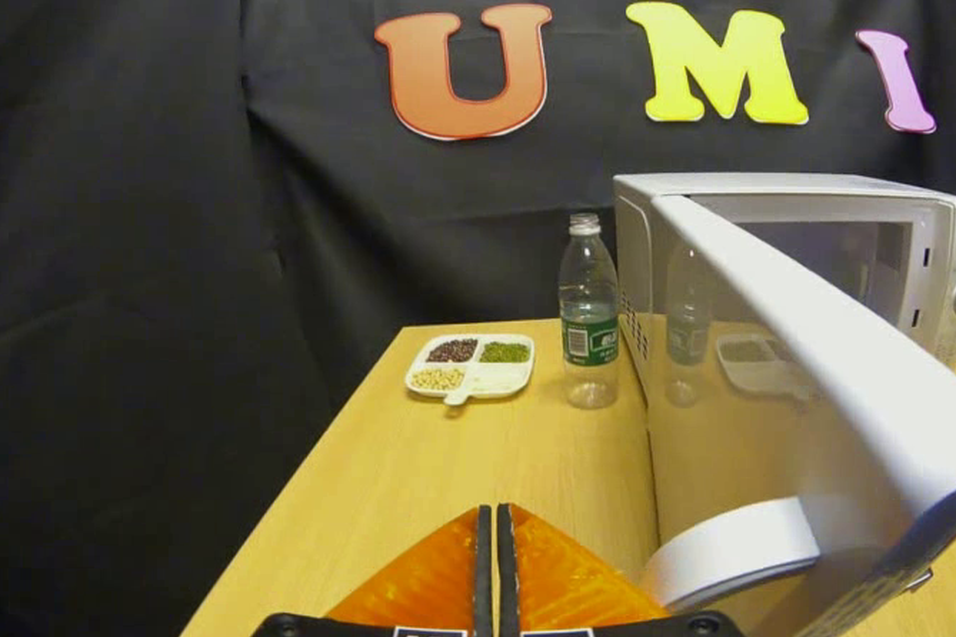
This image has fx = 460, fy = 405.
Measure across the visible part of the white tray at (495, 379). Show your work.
Real size ≈ 15.1 cm
Edges: (412, 363), (532, 368)
Size in the image = √((532 - 412)² + (368 - 363)²) = 120 px
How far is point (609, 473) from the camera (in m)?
0.356
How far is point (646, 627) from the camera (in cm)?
6.4
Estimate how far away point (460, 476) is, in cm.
36.8
